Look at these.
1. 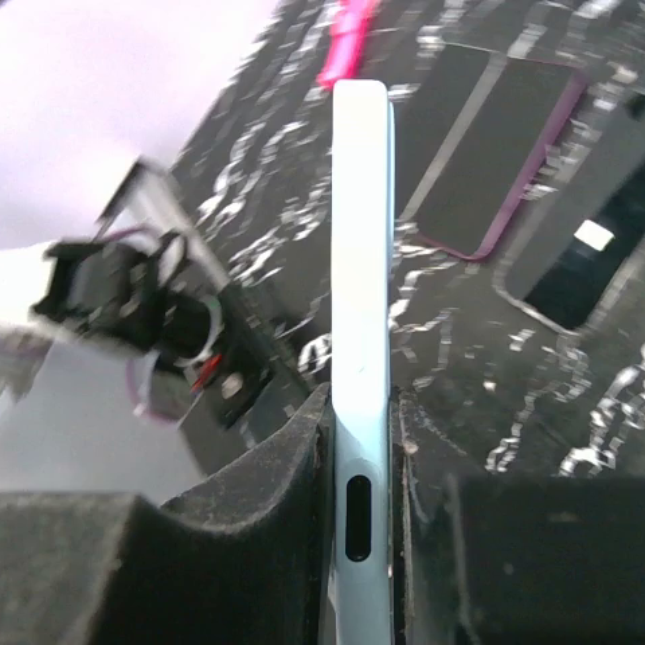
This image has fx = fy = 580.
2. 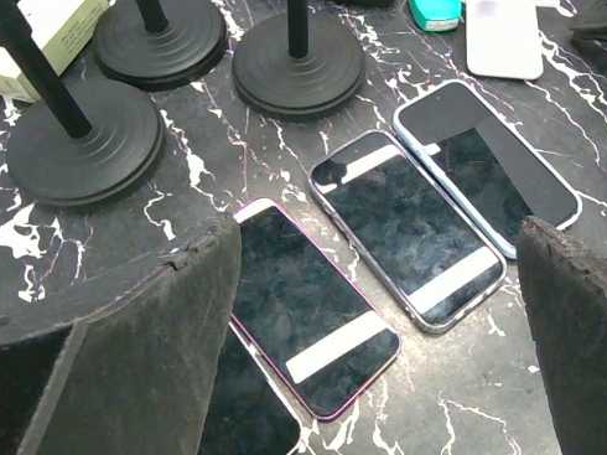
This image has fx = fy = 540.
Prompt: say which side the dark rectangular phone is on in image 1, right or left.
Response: right

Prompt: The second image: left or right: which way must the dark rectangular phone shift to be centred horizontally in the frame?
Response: left

